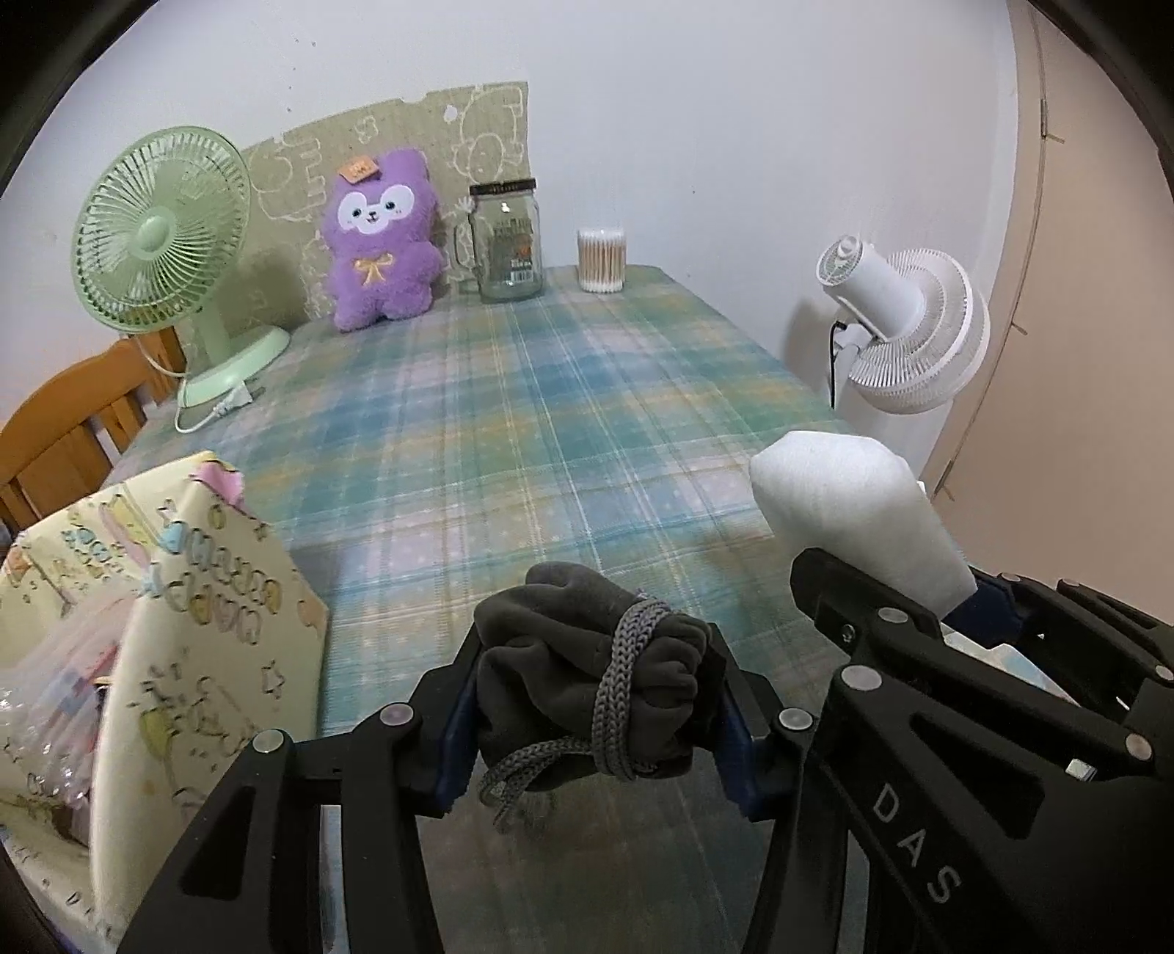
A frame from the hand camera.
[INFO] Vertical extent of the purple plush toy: 18 cm.
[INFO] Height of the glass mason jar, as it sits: 13 cm.
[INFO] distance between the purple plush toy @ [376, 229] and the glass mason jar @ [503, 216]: 14 cm.
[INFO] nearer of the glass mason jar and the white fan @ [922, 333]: The glass mason jar.
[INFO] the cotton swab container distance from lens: 45 cm.
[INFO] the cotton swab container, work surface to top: 7 cm.
